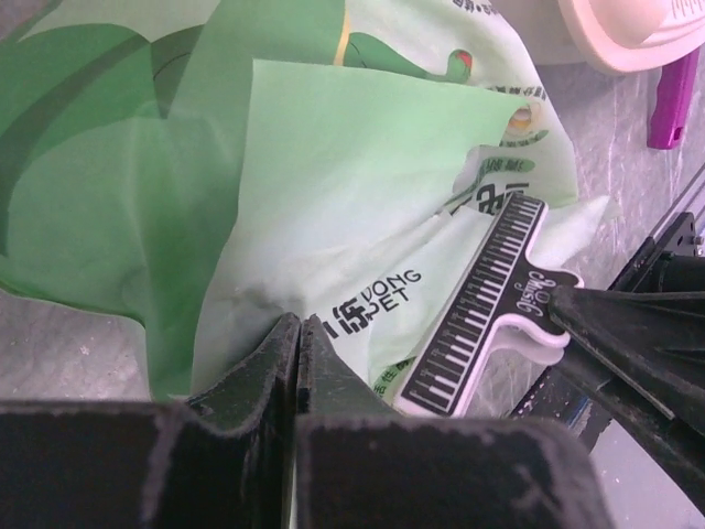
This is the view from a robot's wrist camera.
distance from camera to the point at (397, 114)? Approximately 0.144 m.
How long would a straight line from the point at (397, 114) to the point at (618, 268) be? Approximately 0.407 m.
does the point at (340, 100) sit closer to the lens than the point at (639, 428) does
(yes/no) Yes.
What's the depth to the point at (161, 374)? Approximately 0.128 m.
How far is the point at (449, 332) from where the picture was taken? Approximately 0.176 m.
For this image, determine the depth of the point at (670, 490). Approximately 0.605 m.
